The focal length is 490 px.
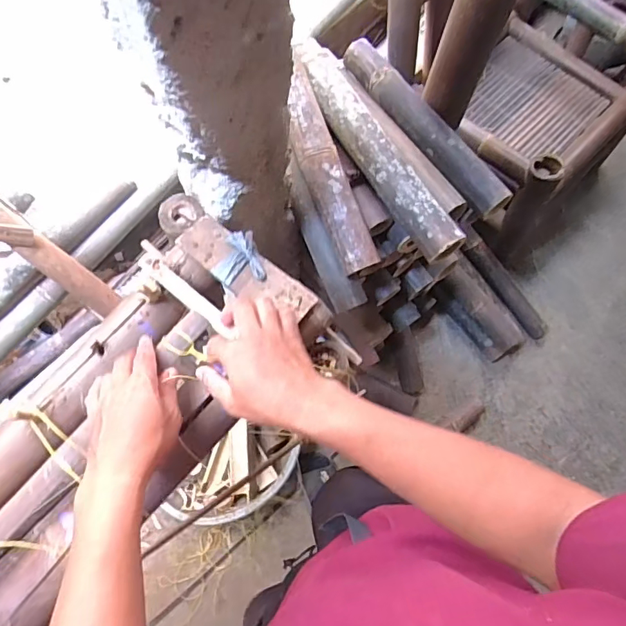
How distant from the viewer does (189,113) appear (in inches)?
22.17

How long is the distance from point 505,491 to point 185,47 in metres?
0.50

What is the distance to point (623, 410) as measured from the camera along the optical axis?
60.99 inches

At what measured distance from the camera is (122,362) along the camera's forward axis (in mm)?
495

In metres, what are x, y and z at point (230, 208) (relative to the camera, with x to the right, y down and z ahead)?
(-0.130, -0.164, 0.767)

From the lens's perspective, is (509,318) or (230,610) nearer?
(230,610)

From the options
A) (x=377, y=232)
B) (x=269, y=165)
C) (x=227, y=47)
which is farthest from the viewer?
(x=377, y=232)

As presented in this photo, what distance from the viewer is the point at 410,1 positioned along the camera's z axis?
1.07m

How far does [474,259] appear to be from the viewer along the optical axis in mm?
1494

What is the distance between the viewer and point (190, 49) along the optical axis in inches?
19.16

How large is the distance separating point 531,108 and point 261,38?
3.888 ft

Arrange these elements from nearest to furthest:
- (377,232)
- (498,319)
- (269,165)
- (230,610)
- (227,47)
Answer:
(227,47) → (269,165) → (377,232) → (230,610) → (498,319)

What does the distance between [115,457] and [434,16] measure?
1.21 meters

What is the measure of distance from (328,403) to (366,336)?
2.712 feet

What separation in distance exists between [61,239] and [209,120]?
2.011 feet

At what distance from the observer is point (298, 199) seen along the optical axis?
0.96 m

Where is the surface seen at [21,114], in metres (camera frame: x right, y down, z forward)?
(-0.708, -0.481, 1.180)

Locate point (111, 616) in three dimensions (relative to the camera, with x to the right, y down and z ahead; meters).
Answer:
(-0.148, 0.222, 0.355)

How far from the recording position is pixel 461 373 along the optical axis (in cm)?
148.7

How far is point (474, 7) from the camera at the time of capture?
82.5 cm

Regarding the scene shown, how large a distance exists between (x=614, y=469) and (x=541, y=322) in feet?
1.57

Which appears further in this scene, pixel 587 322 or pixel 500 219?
pixel 587 322

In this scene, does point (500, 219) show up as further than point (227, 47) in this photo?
Yes
